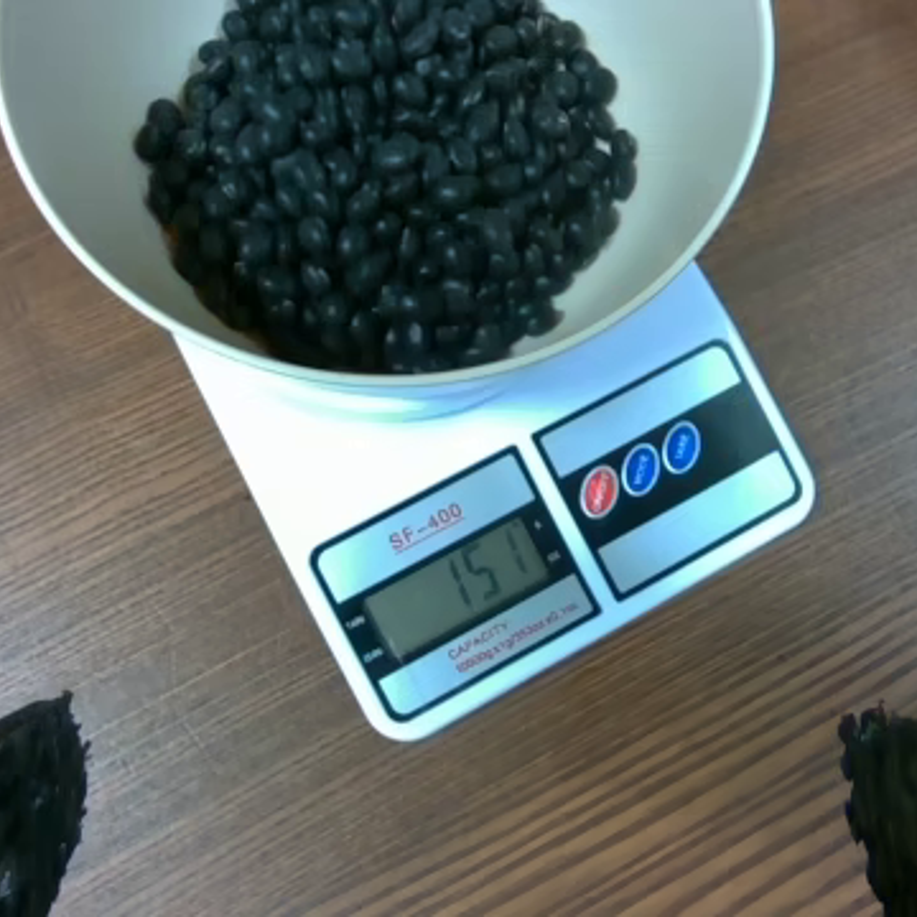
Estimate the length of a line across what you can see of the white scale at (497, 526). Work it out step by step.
Real size ≈ 15.1 cm
Edge pixels: (283, 552), (727, 318)
Size in pixels = sqrt((727 - 283)^2 + (552 - 318)^2) = 502 px
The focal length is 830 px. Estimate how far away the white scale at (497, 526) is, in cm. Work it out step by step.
Distance = focal length * real size / size in pixels = 830 * 15.1 / 502 = 25.0 cm
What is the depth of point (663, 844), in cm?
24.9
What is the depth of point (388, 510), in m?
0.239
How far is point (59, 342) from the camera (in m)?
0.263
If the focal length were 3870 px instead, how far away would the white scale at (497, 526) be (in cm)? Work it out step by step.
Distance = focal length * real size / size in pixels = 3870 * 15.1 / 502 = 116.4 cm
